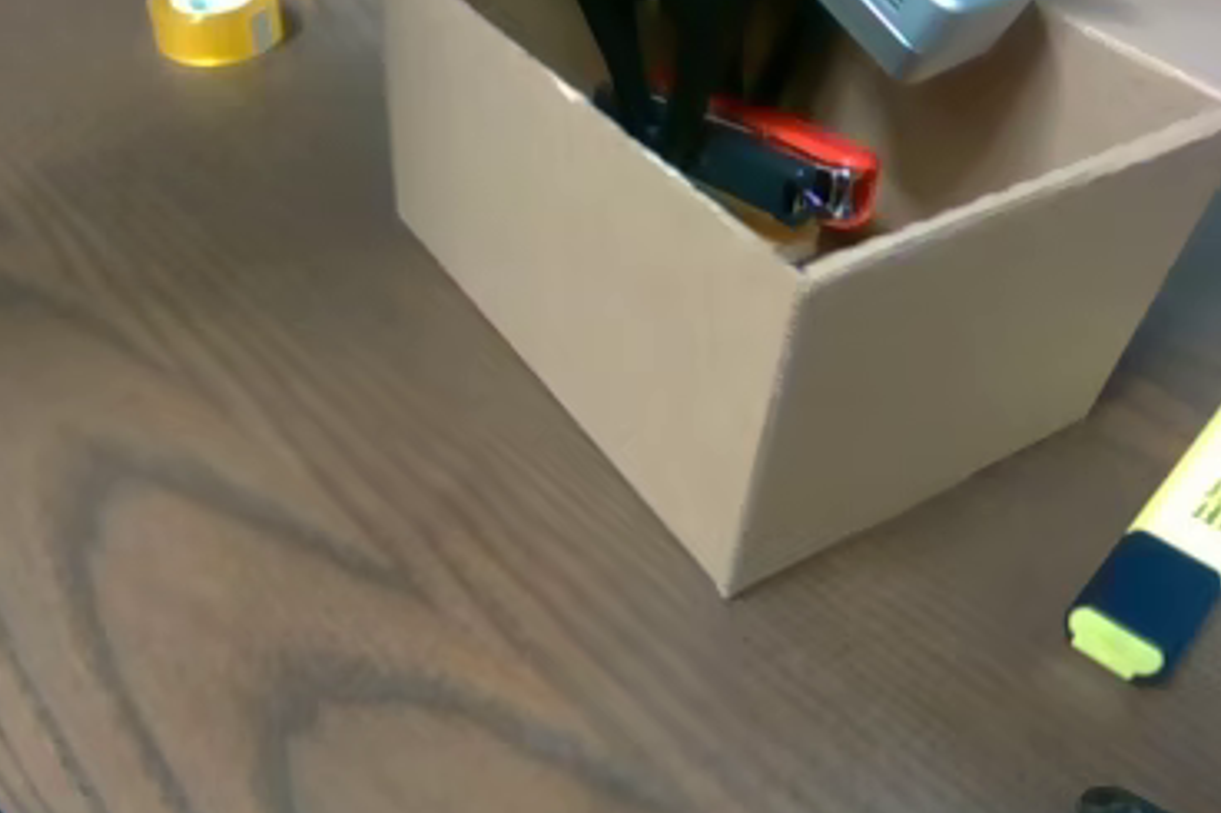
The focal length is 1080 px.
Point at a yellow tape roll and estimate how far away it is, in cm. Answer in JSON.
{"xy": [210, 8], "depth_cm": 45.0}
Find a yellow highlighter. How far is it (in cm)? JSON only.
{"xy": [1146, 602], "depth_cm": 25.4}
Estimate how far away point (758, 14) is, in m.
0.332
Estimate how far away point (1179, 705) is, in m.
0.253
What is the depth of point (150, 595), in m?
0.272
